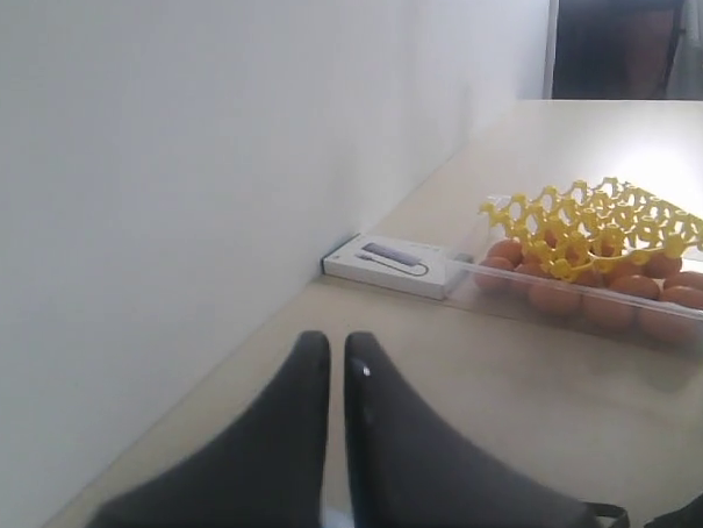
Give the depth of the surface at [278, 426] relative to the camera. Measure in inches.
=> I'd say 3.3in.
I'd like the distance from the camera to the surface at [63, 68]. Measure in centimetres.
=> Estimated at 37.9cm.
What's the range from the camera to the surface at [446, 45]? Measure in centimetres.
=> The depth is 99.4cm.
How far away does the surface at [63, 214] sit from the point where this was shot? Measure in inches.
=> Around 15.8in.
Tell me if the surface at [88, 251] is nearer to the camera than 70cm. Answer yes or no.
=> Yes
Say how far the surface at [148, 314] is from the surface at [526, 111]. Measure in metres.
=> approx 1.239m
